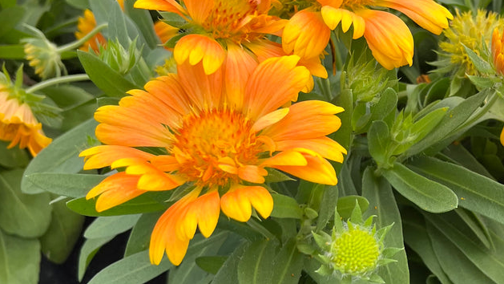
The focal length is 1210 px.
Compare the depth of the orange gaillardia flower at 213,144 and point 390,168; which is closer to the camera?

The orange gaillardia flower at 213,144

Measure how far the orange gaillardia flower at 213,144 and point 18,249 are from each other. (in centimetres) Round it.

26 cm

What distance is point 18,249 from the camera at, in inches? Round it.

24 in

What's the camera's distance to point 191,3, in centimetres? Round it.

42 cm

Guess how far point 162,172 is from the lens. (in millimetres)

406 mm

